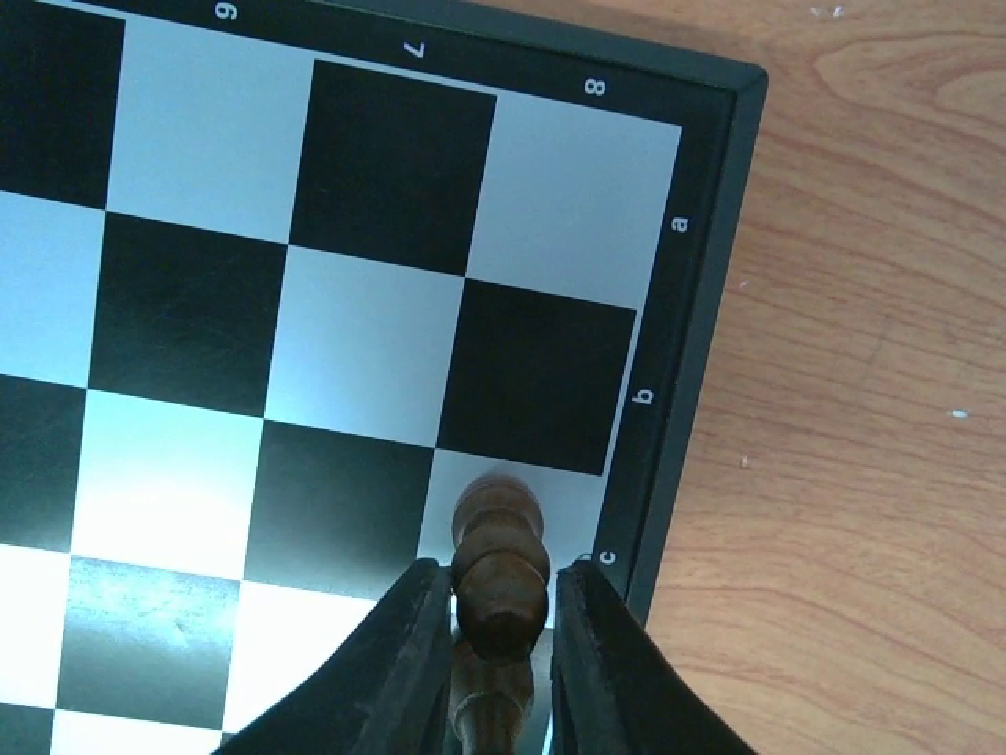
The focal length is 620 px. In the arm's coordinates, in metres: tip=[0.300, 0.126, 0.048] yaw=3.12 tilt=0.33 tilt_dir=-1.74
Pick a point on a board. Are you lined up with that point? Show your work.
Board: pixel (378, 158)
Where the gripper would land: (510, 594)
Gap right in the picture ≈ -0.024 m
Gap up in the picture ≈ 0.070 m
Picture right, in the arm's axes = (cos(yaw), sin(yaw)) = (cos(3.12), sin(3.12)) = (-1.000, 0.022)
Picture up, in the arm's axes = (-sin(yaw), cos(yaw)) = (-0.022, -1.000)
Move = gap right × picture right + gap up × picture up = -0.024 × (-1.000, 0.022) + 0.070 × (-0.022, -1.000) = (0.022, -0.071) m
New position = tip + move = (0.300, 0.126) + (0.022, -0.071) = (0.322, 0.055) m
Distance to move = √(0.022² + (-0.071)²) = 0.074 m
Lined up (within 0.02 m)? 0.074 ≥ 0.02, so no
